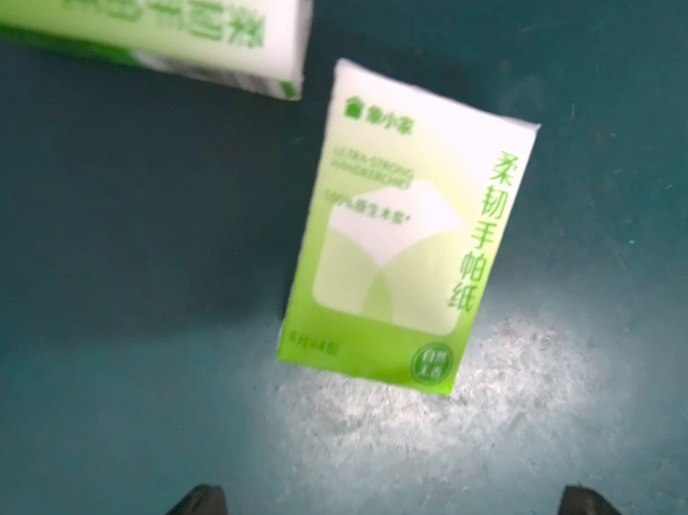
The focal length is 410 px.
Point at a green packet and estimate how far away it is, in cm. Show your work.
Pixel: (422, 163)
Endpoints: (347, 374), (437, 96)
Size in the image = √((437 − 347)² + (374 − 96)²) = 292 px
Physical size ≈ 6.9 cm
Distance = focal length × physical size ÷ size in the image = 410 × 6.9 ÷ 292 = 9.7 cm
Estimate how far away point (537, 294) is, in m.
0.140
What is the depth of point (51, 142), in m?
0.111
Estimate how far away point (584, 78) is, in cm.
12.3
